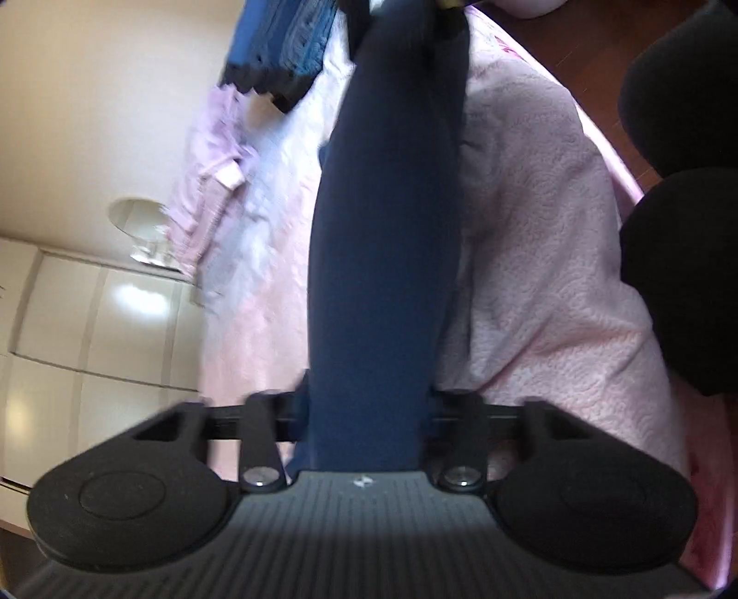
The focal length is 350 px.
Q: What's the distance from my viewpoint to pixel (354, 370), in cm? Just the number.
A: 10
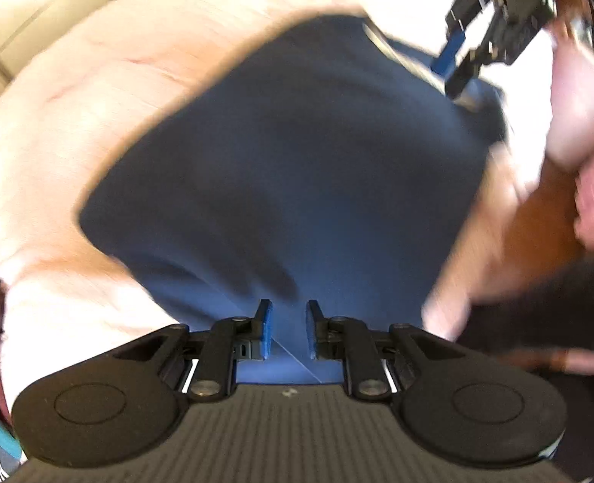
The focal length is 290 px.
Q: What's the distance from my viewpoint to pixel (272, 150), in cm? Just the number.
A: 26
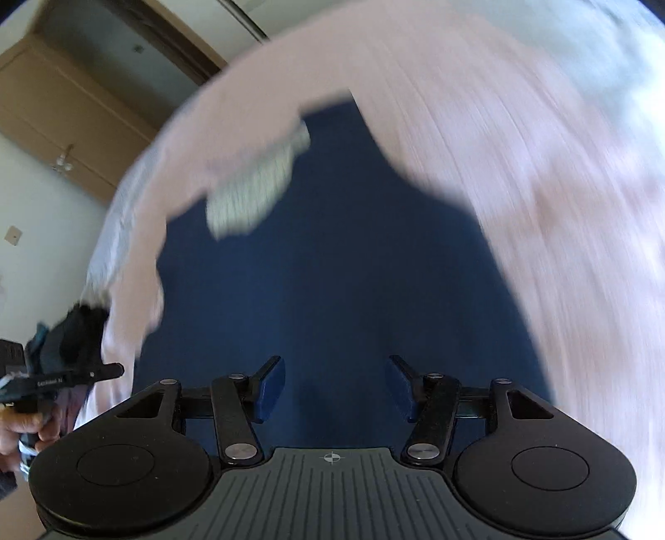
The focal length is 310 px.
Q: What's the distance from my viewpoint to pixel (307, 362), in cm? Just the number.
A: 19
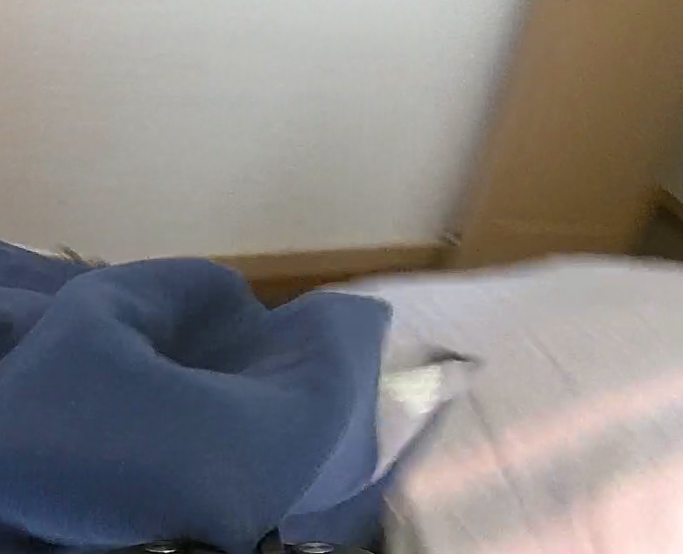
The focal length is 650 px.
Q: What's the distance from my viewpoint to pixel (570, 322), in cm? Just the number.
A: 73
